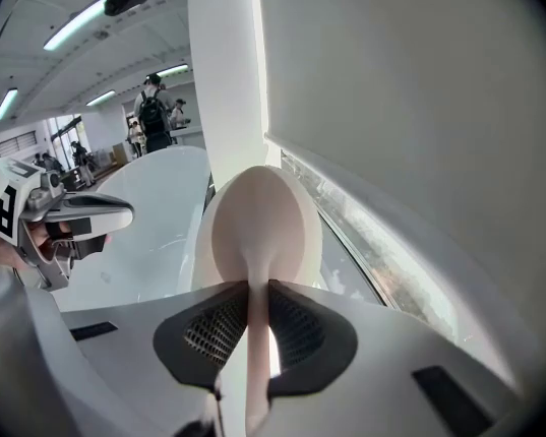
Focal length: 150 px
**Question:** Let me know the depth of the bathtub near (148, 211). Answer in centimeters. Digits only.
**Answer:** 80.6

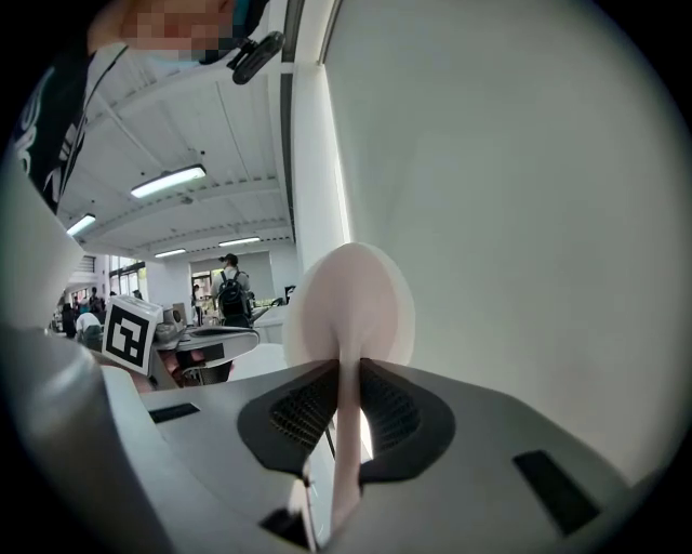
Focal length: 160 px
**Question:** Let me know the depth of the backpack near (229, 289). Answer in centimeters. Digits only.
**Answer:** 176.5

